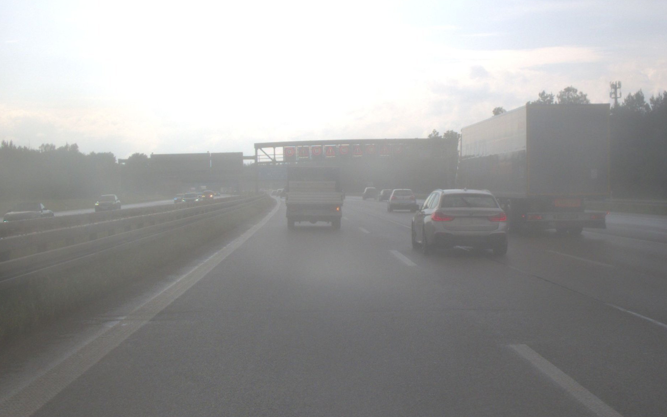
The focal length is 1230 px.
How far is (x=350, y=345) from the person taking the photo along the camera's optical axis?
11.1 m

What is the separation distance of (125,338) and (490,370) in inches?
154

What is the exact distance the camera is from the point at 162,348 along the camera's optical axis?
11.3m

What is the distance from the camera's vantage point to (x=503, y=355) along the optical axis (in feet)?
34.4

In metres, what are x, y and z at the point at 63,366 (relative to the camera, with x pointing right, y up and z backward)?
(-2.16, -1.26, -9.87)

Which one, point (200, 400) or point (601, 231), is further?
point (601, 231)

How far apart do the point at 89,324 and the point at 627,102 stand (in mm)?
25559

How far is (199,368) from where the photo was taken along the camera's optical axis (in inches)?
377

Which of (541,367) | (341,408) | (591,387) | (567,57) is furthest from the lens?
(567,57)

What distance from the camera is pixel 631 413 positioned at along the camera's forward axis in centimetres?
784

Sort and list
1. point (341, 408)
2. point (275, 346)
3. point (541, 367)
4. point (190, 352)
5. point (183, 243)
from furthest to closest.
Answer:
1. point (183, 243)
2. point (275, 346)
3. point (190, 352)
4. point (541, 367)
5. point (341, 408)

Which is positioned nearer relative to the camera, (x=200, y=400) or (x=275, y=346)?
(x=200, y=400)

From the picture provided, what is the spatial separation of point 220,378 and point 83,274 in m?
7.76

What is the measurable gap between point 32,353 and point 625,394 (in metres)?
5.25

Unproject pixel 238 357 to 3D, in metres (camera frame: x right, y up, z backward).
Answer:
(-0.80, -1.26, -10.50)

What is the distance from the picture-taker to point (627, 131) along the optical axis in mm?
35876

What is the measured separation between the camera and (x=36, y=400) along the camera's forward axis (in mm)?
8337

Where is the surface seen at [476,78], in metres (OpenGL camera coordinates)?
(4.20, 3.78, -36.15)

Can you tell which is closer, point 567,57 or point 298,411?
point 298,411

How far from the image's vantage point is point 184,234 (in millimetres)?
28868

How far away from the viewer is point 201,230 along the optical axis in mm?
31417

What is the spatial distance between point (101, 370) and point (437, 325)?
4.31 metres

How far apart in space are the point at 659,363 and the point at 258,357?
334 cm
